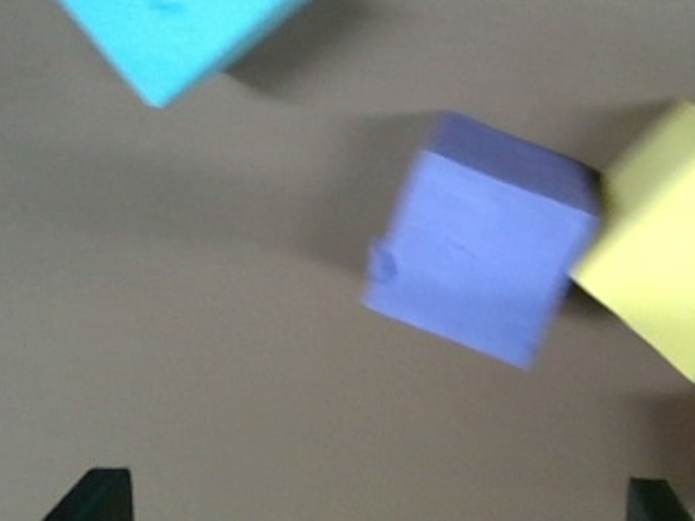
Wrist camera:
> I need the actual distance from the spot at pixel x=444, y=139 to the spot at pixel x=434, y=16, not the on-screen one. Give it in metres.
0.053 m
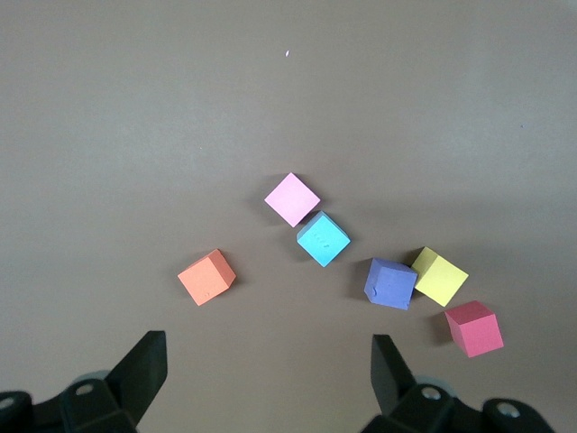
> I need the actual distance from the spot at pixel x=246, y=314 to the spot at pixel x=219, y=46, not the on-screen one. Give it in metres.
0.455 m
